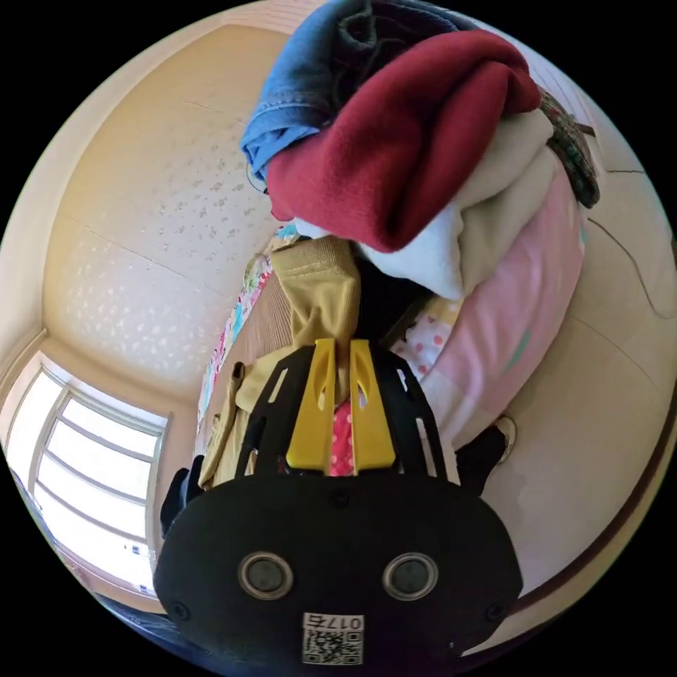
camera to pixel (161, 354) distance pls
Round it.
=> 61 inches from the camera.
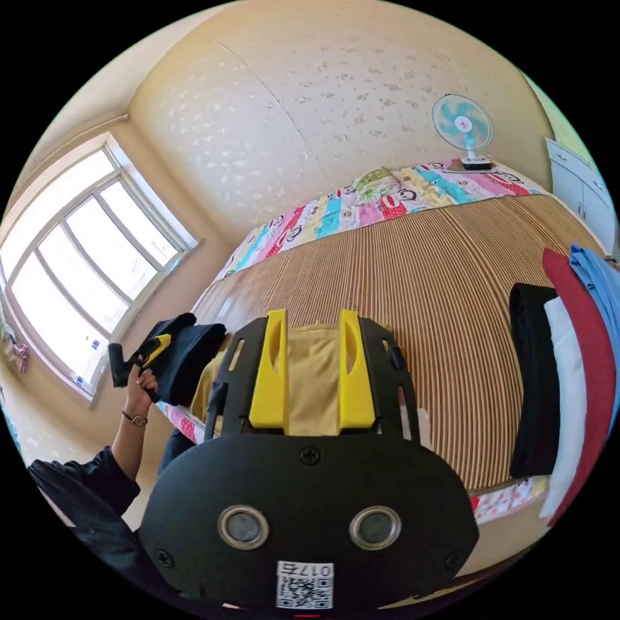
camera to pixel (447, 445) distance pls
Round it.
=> 7 inches from the camera.
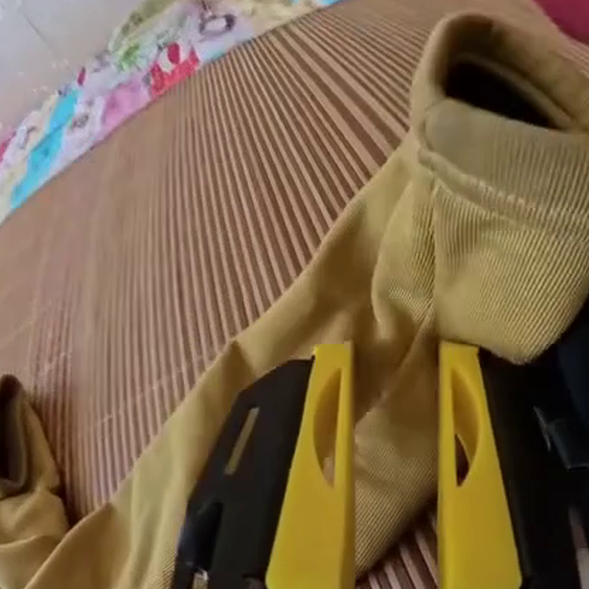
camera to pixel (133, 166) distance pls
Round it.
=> 19 inches from the camera.
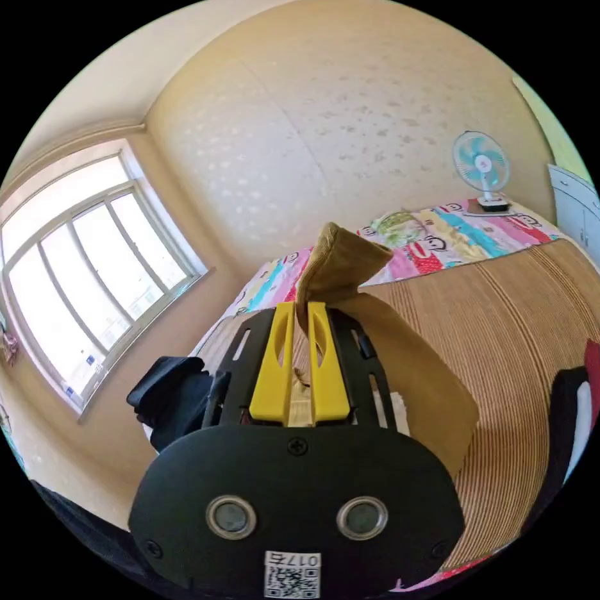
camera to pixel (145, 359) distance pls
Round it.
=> 44 inches from the camera.
